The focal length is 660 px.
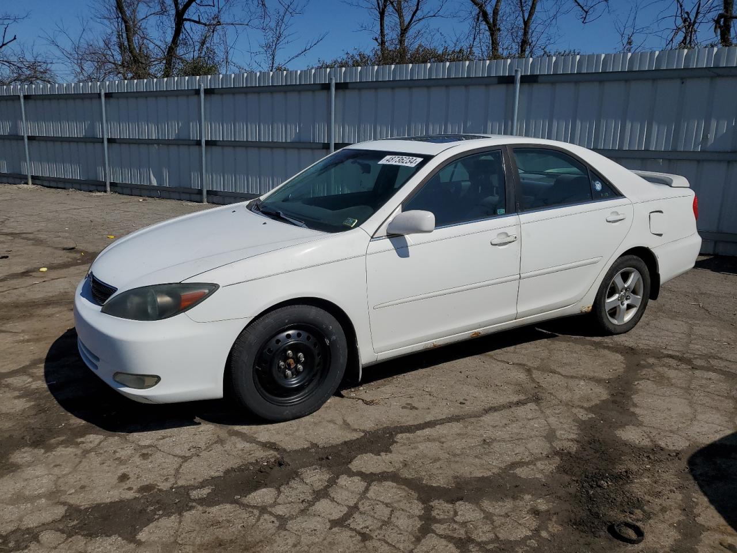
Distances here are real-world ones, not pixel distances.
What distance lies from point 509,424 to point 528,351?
131 centimetres

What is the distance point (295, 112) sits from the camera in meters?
11.8

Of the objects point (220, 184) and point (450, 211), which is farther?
point (220, 184)

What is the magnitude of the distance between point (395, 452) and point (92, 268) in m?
2.23

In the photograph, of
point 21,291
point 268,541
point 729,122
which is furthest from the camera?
point 729,122

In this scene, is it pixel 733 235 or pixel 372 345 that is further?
pixel 733 235

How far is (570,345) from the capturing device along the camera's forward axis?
5234 mm

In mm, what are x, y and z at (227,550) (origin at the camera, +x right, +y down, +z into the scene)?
(-590, 1144, 2736)

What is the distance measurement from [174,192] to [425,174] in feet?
34.9

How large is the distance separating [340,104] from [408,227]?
7.89 meters

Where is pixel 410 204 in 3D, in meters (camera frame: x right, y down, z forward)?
(0.26, -0.46, 4.13)

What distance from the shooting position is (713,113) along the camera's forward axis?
8.31 meters

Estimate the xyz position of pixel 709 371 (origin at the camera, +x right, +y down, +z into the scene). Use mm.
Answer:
(2450, 685, 4719)

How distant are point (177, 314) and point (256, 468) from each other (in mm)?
891

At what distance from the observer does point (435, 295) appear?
414 centimetres

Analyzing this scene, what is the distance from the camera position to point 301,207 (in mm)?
4555

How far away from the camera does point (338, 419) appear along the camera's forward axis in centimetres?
392

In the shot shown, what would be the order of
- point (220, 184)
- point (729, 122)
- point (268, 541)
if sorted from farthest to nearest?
1. point (220, 184)
2. point (729, 122)
3. point (268, 541)

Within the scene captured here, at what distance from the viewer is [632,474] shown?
11.0 feet

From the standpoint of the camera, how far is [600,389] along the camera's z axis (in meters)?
4.40

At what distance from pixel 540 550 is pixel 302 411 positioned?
1583mm

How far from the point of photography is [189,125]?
13.3 m

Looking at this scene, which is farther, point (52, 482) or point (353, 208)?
point (353, 208)
